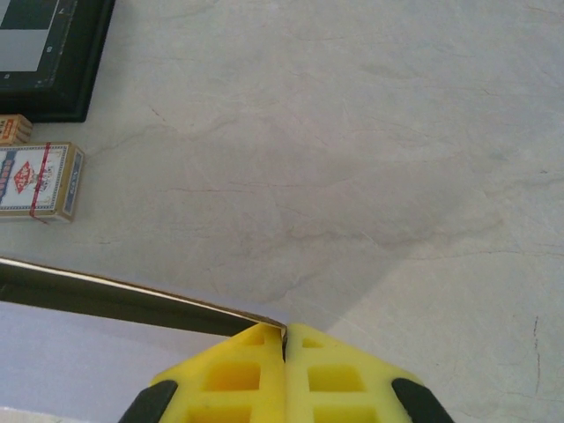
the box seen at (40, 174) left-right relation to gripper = left
